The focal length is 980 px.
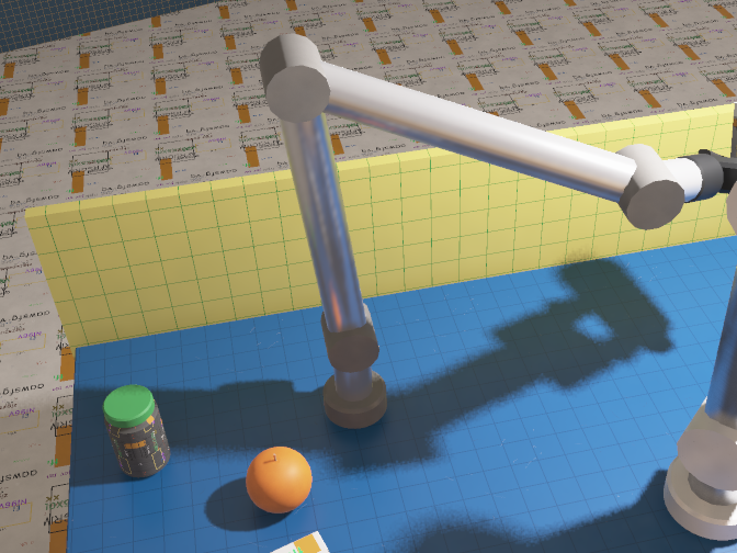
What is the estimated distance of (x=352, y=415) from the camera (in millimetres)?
1184

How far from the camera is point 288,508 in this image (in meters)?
1.09

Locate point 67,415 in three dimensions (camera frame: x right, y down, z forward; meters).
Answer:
(-0.729, 0.336, 2.400)

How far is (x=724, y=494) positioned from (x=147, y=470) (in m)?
0.65

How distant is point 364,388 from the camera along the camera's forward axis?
3.887 ft

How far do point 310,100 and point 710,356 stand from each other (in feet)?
2.20

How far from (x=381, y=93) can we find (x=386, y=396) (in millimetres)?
441

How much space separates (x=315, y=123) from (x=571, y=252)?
615 millimetres

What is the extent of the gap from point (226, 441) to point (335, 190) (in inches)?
14.95

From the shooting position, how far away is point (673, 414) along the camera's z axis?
3.914ft

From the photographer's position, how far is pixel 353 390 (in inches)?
46.41

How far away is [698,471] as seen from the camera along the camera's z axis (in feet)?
3.32

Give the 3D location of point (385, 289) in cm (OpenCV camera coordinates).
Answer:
(2.5, 1.8, 140.5)

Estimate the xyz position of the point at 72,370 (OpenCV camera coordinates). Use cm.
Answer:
(-75.0, 23.8, 251.7)

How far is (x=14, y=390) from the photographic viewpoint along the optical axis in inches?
97.43

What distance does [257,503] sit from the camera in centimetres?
108.9

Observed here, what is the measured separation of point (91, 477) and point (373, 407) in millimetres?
343

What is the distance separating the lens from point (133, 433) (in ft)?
3.64
